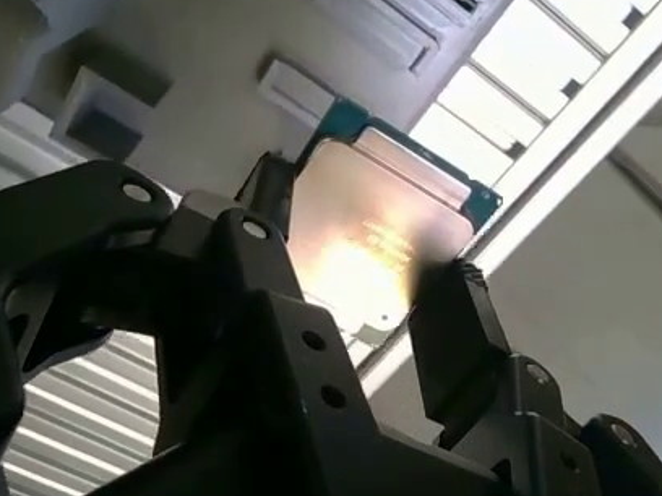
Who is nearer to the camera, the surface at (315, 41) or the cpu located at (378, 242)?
The cpu located at (378, 242).
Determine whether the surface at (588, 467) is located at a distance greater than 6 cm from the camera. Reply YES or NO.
YES.
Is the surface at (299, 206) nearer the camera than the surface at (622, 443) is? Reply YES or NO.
NO.
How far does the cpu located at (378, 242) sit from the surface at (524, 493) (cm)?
6.8 cm.
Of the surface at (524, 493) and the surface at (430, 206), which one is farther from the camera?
The surface at (430, 206).
